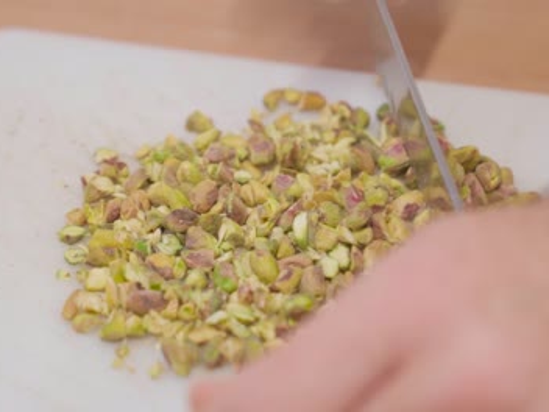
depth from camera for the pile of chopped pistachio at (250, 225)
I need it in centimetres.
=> 47.7 centimetres
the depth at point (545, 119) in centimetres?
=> 53.0 centimetres
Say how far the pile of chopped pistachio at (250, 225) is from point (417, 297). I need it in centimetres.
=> 15.3 centimetres
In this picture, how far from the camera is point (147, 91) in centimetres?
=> 53.4 centimetres
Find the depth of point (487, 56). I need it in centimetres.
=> 56.5 centimetres
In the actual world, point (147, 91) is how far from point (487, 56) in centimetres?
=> 13.4 centimetres
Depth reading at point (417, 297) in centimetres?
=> 33.2 centimetres
